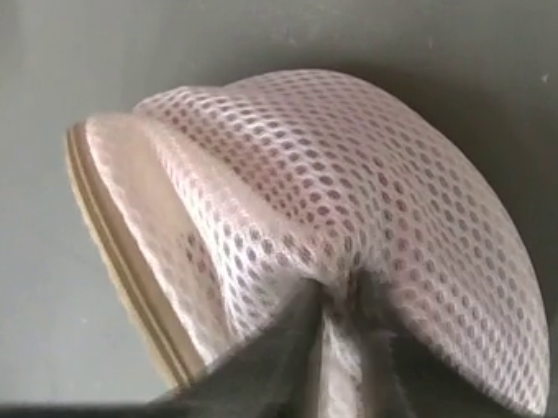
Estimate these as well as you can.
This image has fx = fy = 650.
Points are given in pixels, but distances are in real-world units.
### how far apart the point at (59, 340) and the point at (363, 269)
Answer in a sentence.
The Euclidean distance from the point at (59, 340) to the point at (363, 269) measures 11.5 in.

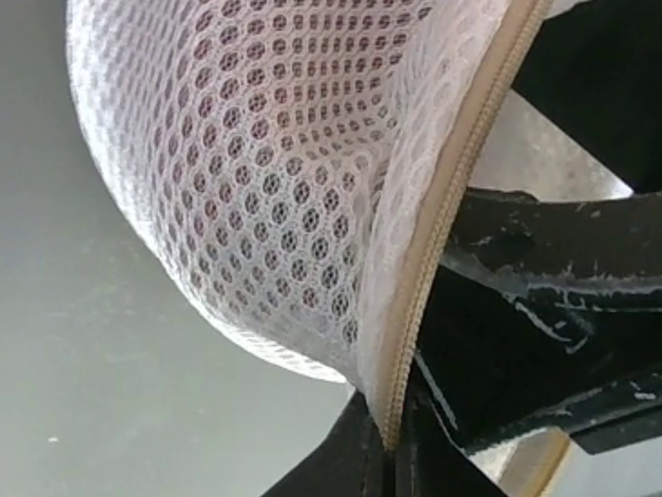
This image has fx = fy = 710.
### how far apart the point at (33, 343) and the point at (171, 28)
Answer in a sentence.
The Euclidean distance from the point at (33, 343) to the point at (171, 28) measures 4.0 in.

